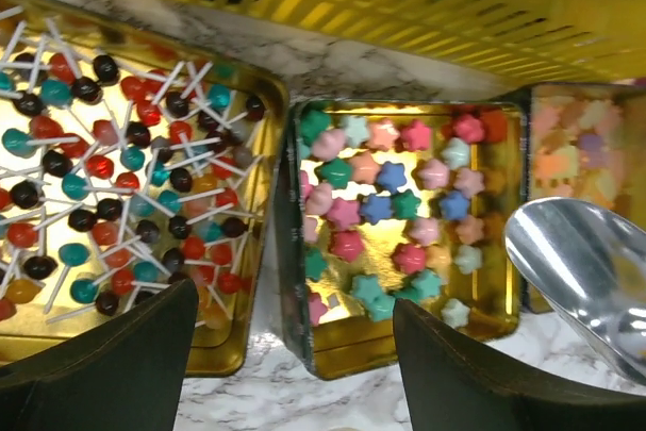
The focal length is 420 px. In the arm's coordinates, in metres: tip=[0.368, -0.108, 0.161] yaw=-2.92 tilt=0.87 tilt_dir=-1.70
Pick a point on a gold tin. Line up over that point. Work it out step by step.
Gold tin: at (22, 336)
Going straight down, the gripper lands at: (223, 272)
Error right in the picture ~ -0.115 m
Error up in the picture ~ -0.034 m
Picture right, in the arm's axes = (cos(yaw), sin(yaw)) = (cos(-2.92), sin(-2.92)) = (-0.976, -0.220)
Picture up, in the arm's axes = (-sin(yaw), cos(yaw)) = (0.220, -0.976)
Move = error right * picture right + error up * picture up = -0.115 * (-0.976, -0.220) + (-0.034) * (0.220, -0.976) = (0.105, 0.058) m
Goal = tip + move = (0.368, -0.108) + (0.105, 0.058) = (0.473, -0.050) m
Length of the move = sqrt(0.105**2 + 0.058**2) = 0.120 m
Lined up to begin with (within 0.02 m)? 0.120 >= 0.02, so no
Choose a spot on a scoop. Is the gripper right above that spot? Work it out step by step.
Scoop: at (572, 247)
Going straight down, the gripper lands at: (223, 272)
Error right in the picture ~ 0.149 m
Error up in the picture ~ 0.019 m
Picture right, in the arm's axes = (cos(yaw), sin(yaw)) = (cos(-2.92), sin(-2.92)) = (-0.976, -0.220)
Picture up, in the arm's axes = (-sin(yaw), cos(yaw)) = (0.220, -0.976)
Move = error right * picture right + error up * picture up = 0.149 * (-0.976, -0.220) + 0.019 * (0.220, -0.976) = (-0.141, -0.051) m
Goal = tip + move = (0.368, -0.108) + (-0.141, -0.051) = (0.227, -0.159) m
Length of the move = sqrt((-0.141)**2 + (-0.051)**2) = 0.150 m
Lined up (within 0.02 m)? 0.150 >= 0.02, so no
